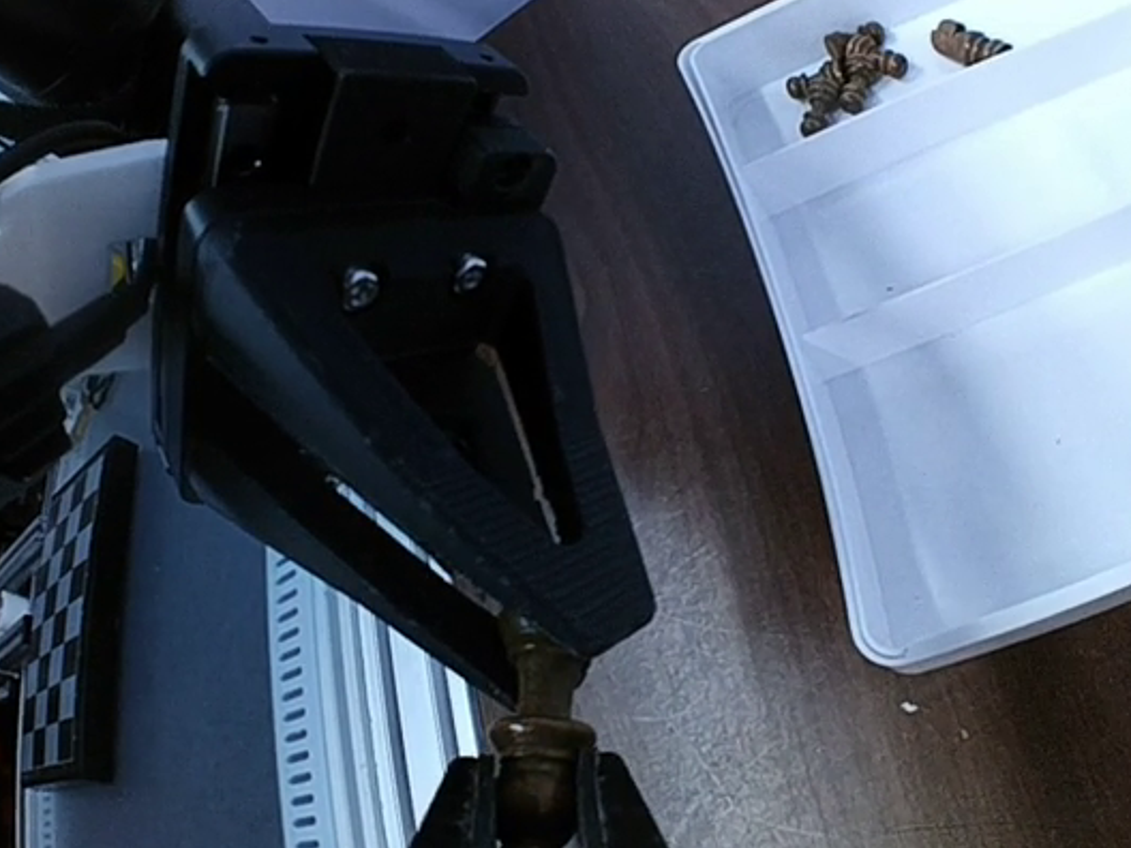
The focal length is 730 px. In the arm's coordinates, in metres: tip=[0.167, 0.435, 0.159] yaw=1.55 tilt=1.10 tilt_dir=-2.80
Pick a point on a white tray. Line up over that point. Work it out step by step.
White tray: at (1052, 386)
Spot straight below the gripper: (534, 790)
Gap right in the image ≈ 0.107 m
Gap up in the image ≈ 0.100 m
Image right, in the arm's axes = (cos(yaw), sin(yaw)) = (cos(1.55), sin(1.55)) = (0.021, 1.000)
Image up, in the arm's axes = (-sin(yaw), cos(yaw)) = (-1.000, 0.021)
Move = gap right × image right + gap up × image up = 0.107 × (0.021, 1.000) + 0.100 × (-1.000, 0.021) = (-0.098, 0.109) m
Goal = tip + move = (0.167, 0.435) + (-0.098, 0.109) = (0.069, 0.544) m
Distance to move = √((-0.098)² + 0.109²) = 0.147 m
Lined up already (within 0.02 m)? 0.147 ≥ 0.02, so no
